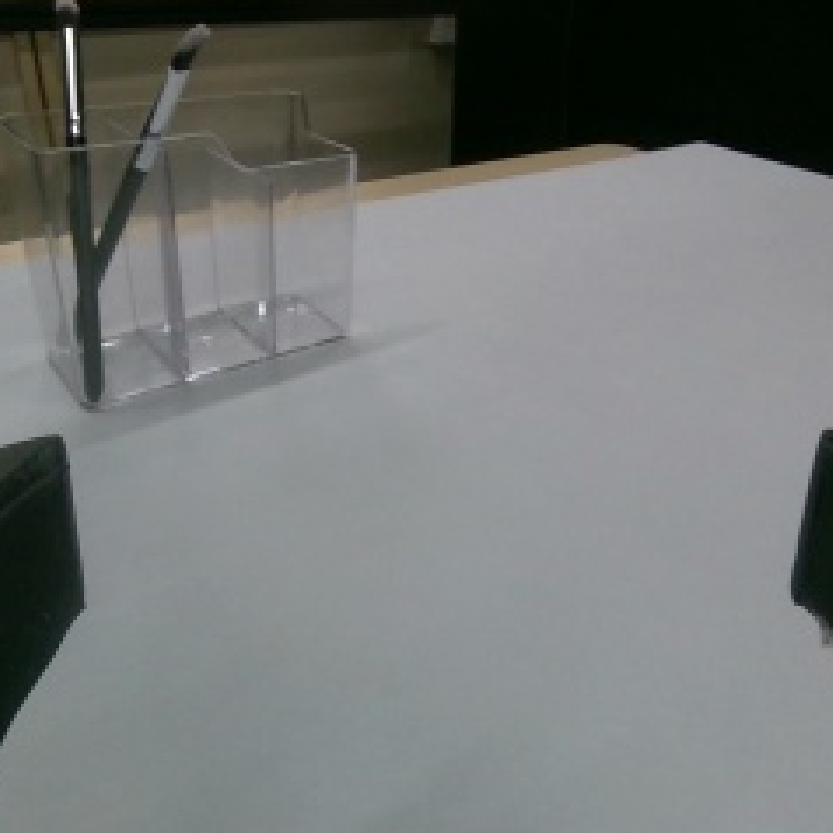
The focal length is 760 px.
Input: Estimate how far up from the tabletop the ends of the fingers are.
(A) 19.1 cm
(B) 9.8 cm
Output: B
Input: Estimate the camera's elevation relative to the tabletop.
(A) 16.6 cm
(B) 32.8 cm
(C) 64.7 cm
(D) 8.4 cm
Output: A
